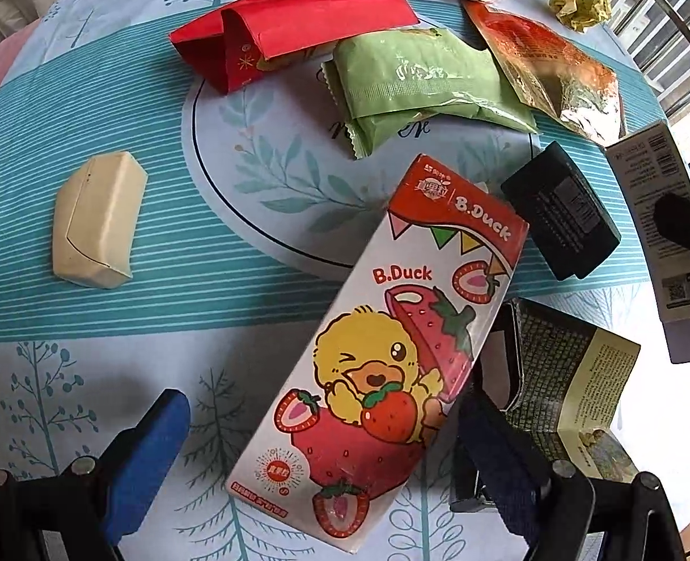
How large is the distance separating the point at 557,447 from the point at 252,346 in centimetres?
13.9

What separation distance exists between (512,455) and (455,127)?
0.16 meters

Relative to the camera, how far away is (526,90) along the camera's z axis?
6.36 inches

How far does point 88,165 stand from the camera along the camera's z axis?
0.12 m

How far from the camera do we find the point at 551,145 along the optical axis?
0.469 ft

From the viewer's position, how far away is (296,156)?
0.16 meters

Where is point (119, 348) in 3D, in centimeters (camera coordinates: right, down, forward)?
(-10.2, 3.0, 13.2)

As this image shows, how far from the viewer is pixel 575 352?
12.3 centimetres

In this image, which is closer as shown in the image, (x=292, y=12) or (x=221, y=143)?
(x=292, y=12)

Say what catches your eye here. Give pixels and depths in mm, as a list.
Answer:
- tree-print tablecloth (55, 368): 125 mm
- dark printed carton (565, 379): 126 mm
- red packet (287, 28): 114 mm

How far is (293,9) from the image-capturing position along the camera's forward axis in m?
0.11

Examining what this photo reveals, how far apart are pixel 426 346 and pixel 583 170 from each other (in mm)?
174

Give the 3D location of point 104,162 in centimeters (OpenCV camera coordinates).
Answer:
(-10.7, -5.5, 12.4)

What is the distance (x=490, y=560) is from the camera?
12.5cm

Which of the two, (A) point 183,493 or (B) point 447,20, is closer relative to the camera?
(A) point 183,493

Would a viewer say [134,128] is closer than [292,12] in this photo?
No

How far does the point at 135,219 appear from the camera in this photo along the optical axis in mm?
141

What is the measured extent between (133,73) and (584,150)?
299 millimetres
